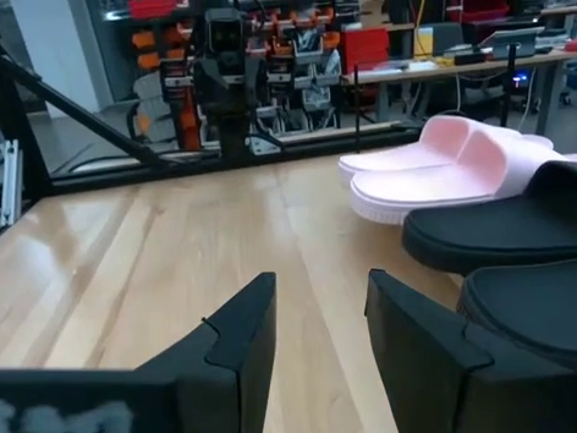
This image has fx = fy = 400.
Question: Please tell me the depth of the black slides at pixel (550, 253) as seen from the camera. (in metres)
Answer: Maybe 0.271m.

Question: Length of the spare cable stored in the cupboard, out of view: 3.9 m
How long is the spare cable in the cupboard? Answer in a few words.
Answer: 3.9 m

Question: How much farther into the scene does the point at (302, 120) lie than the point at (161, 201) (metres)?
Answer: I'd say 1.689m.

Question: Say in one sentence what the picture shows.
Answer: The picture shows a gripper over a wooden table with pink and black slide sandals on the right and a busy workshop in the background.

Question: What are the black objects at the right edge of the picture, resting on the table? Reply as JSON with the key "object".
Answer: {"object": "slide sandals"}

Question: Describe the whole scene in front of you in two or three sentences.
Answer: A light wooden tabletop fills most of the view, with two pale pink slide sandals and two black ones on its right side and the dark gripper fingers at the bottom. Behind the table's black frame is a cluttered workspace with orange and red items, and a desk stands at the upper right.

